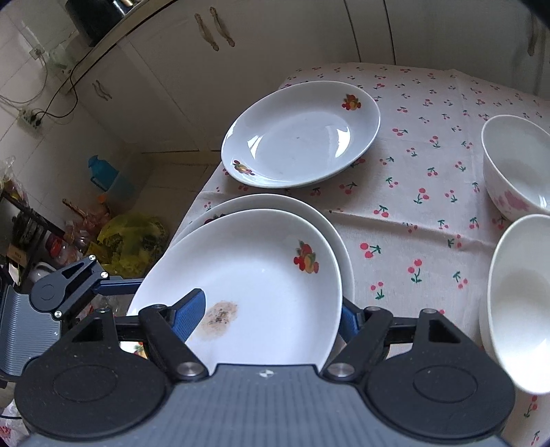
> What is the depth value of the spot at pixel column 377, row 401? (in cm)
4.3 cm
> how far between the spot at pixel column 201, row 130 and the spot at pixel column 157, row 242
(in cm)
52.7 cm
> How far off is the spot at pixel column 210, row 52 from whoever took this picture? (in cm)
62.4 cm
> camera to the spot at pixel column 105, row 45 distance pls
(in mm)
638 mm
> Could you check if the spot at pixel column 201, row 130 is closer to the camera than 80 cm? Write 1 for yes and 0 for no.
0
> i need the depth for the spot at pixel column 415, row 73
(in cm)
27.3 cm
